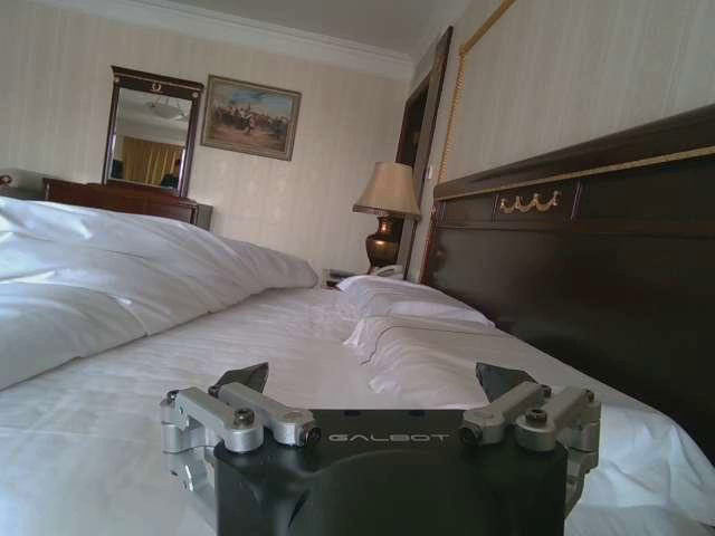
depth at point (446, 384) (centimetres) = 66
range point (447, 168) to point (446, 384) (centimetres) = 193
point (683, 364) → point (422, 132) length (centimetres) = 251
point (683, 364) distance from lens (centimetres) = 74
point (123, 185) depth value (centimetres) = 375
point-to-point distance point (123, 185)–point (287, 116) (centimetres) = 154
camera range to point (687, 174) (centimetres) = 79
